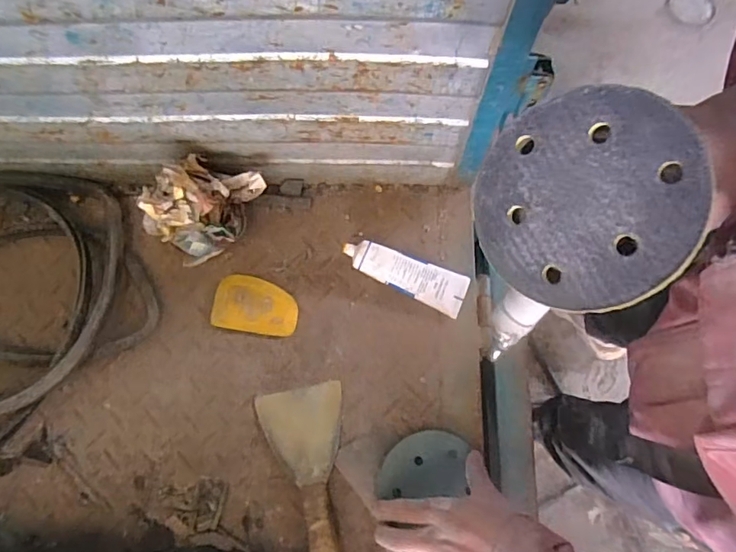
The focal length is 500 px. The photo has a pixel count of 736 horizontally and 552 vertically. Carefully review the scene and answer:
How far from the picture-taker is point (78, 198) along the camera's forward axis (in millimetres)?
637

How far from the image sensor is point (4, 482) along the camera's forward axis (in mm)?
548

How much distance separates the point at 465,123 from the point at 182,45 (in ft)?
0.90

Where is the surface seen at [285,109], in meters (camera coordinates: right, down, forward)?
(-0.083, -0.167, 0.505)

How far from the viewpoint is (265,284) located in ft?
1.98

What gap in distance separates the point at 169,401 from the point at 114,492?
108 mm

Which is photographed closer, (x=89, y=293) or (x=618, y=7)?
(x=89, y=293)

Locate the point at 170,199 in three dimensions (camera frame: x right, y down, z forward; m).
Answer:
(-0.206, -0.080, 0.521)

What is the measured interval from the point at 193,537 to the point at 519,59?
0.56 metres

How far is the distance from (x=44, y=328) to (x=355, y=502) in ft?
1.37

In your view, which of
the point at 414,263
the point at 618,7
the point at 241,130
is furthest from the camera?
the point at 618,7

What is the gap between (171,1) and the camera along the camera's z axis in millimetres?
373

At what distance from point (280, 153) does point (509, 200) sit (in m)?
0.35

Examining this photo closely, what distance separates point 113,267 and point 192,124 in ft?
0.63

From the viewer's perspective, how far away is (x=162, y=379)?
22.76 inches

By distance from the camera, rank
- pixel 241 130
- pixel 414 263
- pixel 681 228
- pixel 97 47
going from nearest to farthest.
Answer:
pixel 681 228, pixel 97 47, pixel 241 130, pixel 414 263

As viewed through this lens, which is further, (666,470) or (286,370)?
(286,370)

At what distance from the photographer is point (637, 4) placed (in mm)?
1616

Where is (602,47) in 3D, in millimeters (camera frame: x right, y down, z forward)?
(725, -706, 1575)

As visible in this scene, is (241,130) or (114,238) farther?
(114,238)

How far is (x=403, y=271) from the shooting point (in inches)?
23.20

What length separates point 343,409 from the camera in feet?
1.85

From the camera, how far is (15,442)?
22.08 inches
